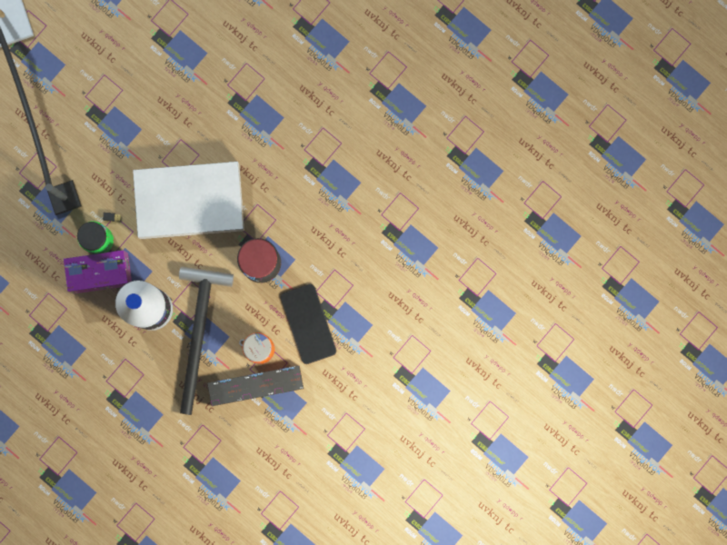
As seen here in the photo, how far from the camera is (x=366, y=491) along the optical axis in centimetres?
400.8

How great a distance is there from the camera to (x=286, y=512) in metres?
4.005

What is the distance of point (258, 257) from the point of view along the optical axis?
3905 mm

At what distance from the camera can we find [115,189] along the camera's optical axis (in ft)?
13.289

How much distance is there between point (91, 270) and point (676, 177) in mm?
1218

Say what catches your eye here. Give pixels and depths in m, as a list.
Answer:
- phone [308,323]: 4.023 m
- box [188,200]: 4.004 m

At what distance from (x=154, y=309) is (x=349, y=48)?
71.3 centimetres

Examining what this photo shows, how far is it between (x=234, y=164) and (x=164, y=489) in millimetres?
680

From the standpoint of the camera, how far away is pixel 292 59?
13.345ft

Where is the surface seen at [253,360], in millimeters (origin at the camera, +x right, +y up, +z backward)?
(-219, -175, -3912)

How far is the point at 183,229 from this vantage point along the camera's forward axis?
4.000 metres

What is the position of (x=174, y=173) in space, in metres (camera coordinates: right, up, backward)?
(-0.388, 0.202, -4.008)

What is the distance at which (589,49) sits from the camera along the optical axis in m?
4.067

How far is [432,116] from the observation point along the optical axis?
13.317 ft

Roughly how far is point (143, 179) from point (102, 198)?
10.6 cm
